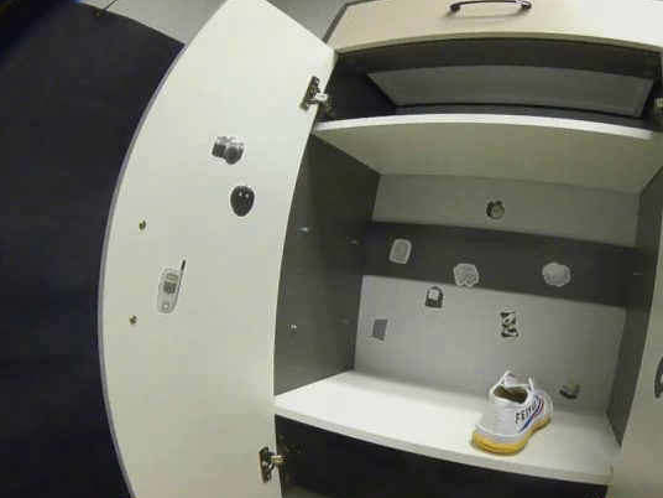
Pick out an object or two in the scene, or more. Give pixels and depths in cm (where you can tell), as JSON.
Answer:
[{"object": "cabinet", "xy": [448, 424], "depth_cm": 47.2}, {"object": "handle", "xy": [490, 3]}]

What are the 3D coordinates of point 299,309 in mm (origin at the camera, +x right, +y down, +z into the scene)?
(-50, 101, 609)

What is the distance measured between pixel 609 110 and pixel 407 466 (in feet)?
2.859

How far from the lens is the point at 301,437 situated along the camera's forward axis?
587 millimetres

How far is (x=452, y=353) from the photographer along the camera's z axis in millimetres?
671

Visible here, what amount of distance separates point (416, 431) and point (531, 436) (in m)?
0.160

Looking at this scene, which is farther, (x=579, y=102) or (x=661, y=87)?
(x=579, y=102)

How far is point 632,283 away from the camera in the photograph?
48.5 centimetres

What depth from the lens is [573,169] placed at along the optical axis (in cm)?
52.4

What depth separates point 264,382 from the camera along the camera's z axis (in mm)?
520

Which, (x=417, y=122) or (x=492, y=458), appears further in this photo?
(x=417, y=122)

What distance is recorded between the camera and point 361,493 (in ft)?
1.812

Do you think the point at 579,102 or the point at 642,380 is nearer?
the point at 642,380

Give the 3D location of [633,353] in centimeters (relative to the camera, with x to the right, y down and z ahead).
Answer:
(39.0, 14.5, 38.6)

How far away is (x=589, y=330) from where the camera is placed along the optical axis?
0.540 m

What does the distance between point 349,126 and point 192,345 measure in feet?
1.251

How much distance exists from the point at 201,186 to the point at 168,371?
21.8 centimetres

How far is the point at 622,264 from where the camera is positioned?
52.9cm
